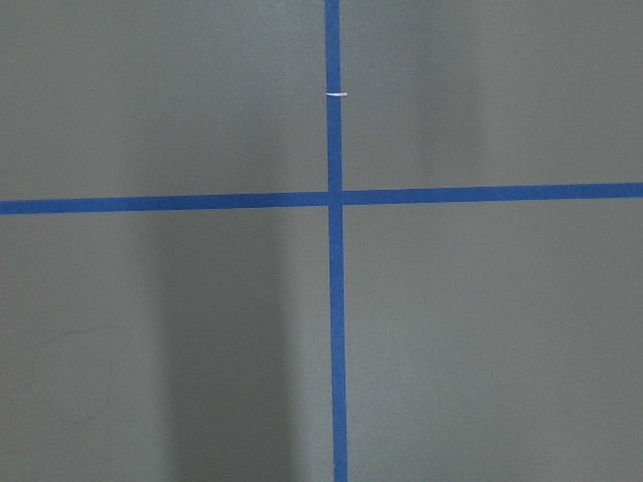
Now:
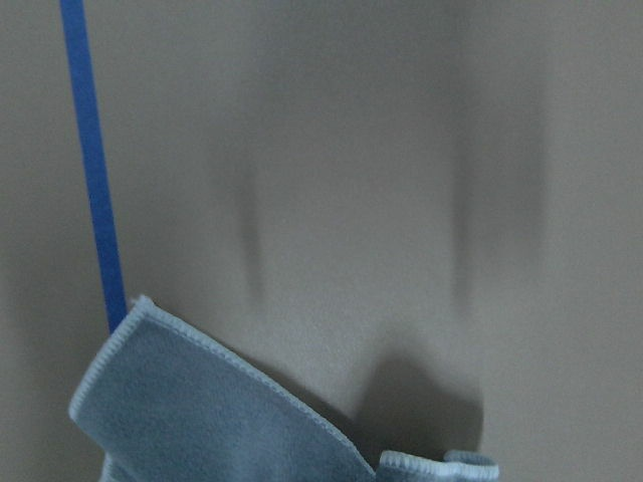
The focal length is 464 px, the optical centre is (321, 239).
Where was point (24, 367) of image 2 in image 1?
out of view
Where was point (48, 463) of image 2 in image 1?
out of view
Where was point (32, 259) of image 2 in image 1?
out of view
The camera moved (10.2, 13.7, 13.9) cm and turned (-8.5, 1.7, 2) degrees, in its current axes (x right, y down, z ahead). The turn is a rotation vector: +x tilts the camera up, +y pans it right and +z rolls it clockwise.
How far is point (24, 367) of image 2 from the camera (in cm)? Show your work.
Match in image 1: out of view, so can't triangulate
Depth ≈ 24.0 cm
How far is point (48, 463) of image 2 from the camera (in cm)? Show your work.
Match in image 1: out of view, so can't triangulate
Depth ≈ 25.4 cm
